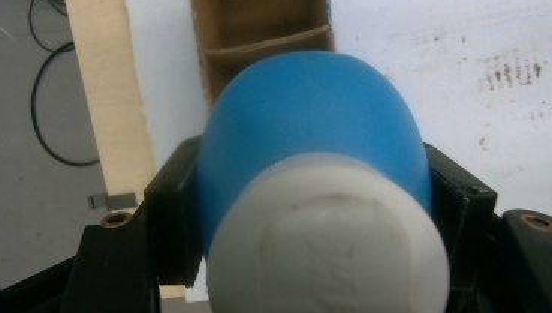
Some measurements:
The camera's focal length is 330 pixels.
Prompt: Is the spot at column 60, row 110 more remote from the camera than the white cap at column 326, row 246? Yes or no? It may not be in the frame, in which case answer "not visible".
Response: Yes

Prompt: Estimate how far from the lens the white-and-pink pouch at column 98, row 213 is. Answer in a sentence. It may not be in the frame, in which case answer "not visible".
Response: not visible

